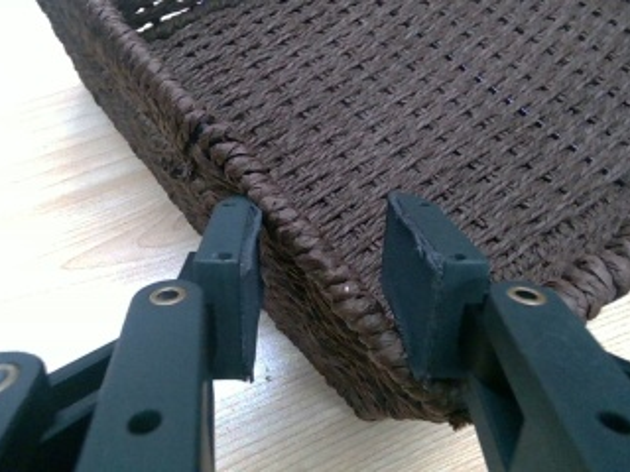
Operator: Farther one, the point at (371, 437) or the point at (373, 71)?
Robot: The point at (373, 71)
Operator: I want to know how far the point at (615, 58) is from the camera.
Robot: 10.5 inches
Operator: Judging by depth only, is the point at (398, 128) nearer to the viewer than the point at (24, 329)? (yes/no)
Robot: No
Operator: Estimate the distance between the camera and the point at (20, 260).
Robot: 8.3 inches
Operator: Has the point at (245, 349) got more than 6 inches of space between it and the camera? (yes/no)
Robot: No
